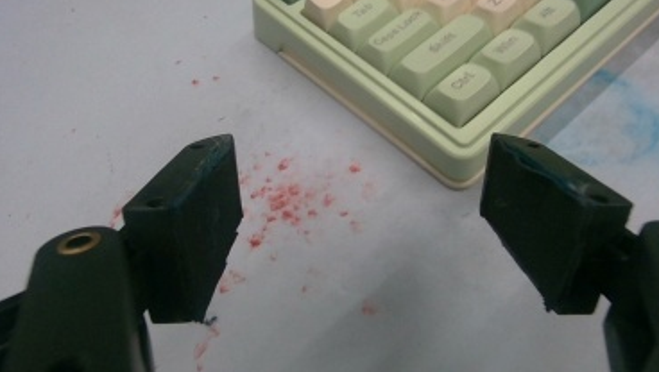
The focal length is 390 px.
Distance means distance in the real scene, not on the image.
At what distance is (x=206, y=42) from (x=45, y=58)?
0.385ft

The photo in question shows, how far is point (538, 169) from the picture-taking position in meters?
0.09

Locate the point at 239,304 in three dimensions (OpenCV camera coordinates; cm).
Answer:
(-3.3, 4.4, 14.4)

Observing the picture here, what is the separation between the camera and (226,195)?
0.10 meters

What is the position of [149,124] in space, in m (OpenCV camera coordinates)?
(-0.094, -0.032, 0.206)

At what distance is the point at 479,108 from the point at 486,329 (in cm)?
7.6

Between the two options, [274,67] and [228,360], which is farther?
[274,67]

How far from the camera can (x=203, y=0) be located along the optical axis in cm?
25.5

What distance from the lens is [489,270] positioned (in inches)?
5.15

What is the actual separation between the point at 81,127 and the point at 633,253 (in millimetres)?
245

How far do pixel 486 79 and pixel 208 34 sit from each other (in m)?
0.17

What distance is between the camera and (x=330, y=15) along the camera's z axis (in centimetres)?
16.8

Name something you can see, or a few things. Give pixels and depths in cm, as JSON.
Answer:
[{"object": "keyboard", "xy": [464, 63], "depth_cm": 14.8}]

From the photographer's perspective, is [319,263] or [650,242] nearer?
[650,242]

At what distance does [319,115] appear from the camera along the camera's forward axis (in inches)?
7.22

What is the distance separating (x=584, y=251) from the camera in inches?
2.95

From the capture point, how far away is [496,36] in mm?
146

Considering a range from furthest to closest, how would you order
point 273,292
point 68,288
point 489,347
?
point 273,292 → point 489,347 → point 68,288
